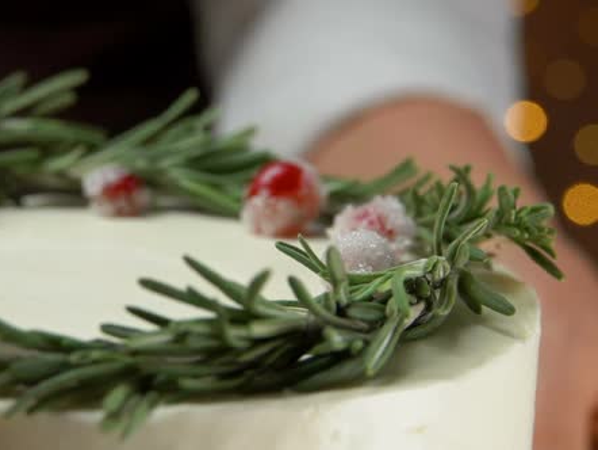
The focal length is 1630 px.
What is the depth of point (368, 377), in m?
0.269
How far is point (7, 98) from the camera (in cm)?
39.0
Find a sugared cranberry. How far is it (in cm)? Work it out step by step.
Location: (378, 221)
Edges: (336, 216), (414, 228)
Span in pixels = √((414 - 336)² + (228 - 216)²) = 79 px
Actual span ≈ 1.6 cm
Depth = focal length × actual span / span in pixels = 1630 × 1.6 / 79 = 33.0 cm
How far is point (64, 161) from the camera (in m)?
0.392
